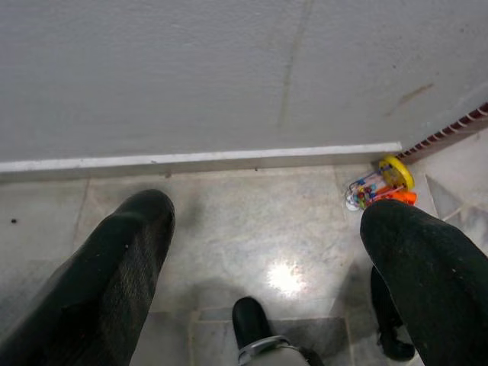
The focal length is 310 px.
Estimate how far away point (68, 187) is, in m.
0.693
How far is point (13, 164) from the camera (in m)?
0.601
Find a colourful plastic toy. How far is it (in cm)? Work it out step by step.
Position in the image: (392, 182)
Opposite edges: (349, 185), (413, 179)
Size in the image = sqrt((413 - 349)**2 + (185 - 179)**2) = 64 px
Real size ~ 13.0 cm
Distance from the camera = focal length * real size / size in the image = 310 * 13.0 / 64 = 63.0 cm
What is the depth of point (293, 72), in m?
0.363
